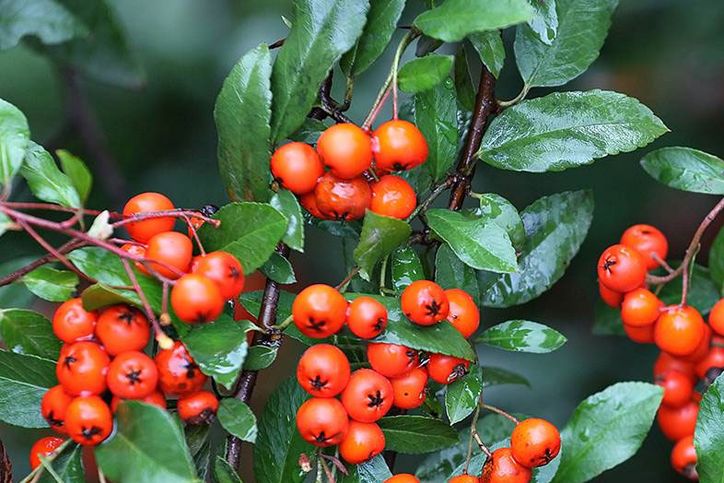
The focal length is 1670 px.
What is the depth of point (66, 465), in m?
0.260
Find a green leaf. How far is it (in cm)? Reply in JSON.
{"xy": [567, 130], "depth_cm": 27.4}
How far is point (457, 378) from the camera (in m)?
0.271
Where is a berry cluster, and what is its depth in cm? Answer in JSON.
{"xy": [386, 370], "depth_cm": 26.3}
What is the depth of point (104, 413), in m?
0.245
